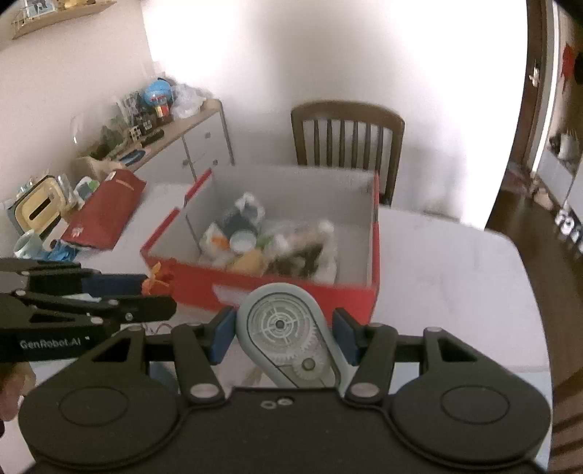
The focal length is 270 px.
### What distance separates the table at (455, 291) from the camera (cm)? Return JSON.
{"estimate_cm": 33.8}

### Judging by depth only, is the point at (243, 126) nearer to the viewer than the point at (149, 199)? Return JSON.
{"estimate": false}

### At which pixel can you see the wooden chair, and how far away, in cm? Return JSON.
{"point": [346, 138], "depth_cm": 104.3}

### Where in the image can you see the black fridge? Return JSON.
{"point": null}

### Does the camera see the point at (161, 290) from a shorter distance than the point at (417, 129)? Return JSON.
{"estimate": true}

